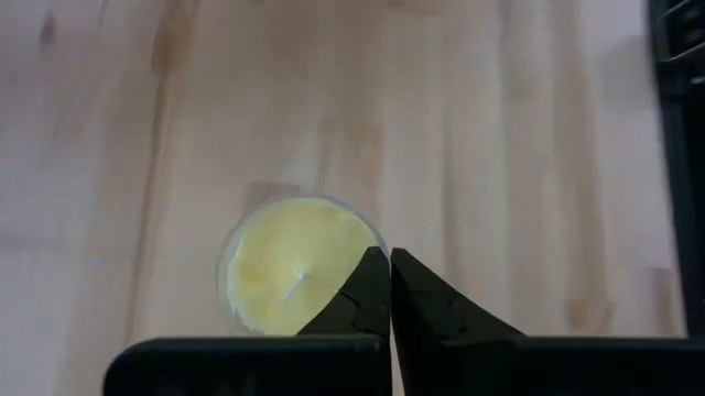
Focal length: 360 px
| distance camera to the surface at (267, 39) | 9.4 in. |
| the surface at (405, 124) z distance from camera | 9.6 in. |
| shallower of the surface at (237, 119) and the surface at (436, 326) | The surface at (436, 326). |
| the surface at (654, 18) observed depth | 11.7 in. |
